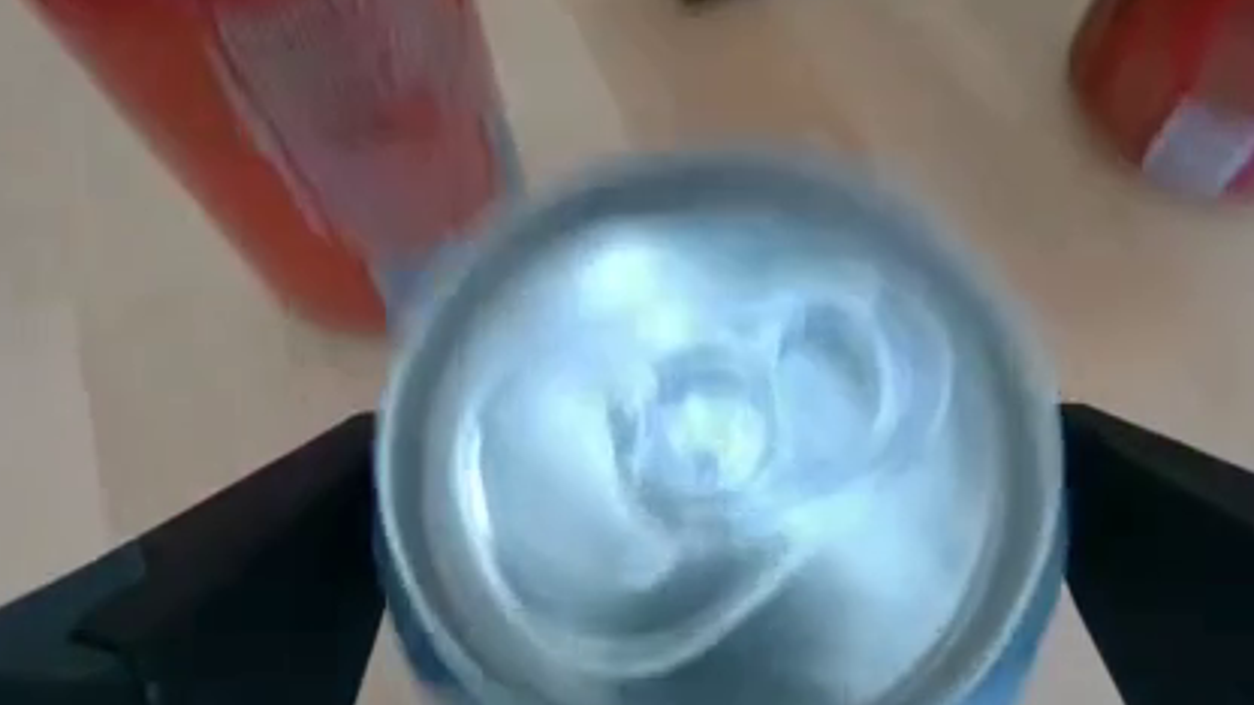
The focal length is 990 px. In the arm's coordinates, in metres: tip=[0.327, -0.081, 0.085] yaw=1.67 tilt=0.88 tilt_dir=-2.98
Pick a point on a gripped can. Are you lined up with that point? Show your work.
Gripped can: at (724, 456)
Where the gripper would land, going straight down: (721, 473)
Offset right in the picture ~ 0.000 m
Offset up in the picture ~ -0.005 m
Picture right, in the arm's axes = (cos(yaw), sin(yaw)) = (cos(1.67), sin(1.67)) = (-0.099, 0.995)
Picture up, in the arm's axes = (-sin(yaw), cos(yaw)) = (-0.995, -0.099)
Move = offset right * picture right + offset up * picture up = 0.000 * (-0.099, 0.995) + (-0.005) * (-0.995, -0.099) = (0.005, 0.000) m
New position = tip + move = (0.327, -0.081) + (0.005, 0.000) = (0.332, -0.081) m
Distance to move = sqrt(0.005**2 + 0.000**2) = 0.005 m
Lined up (within 0.02 m)? 0.005 < 0.02, so yes
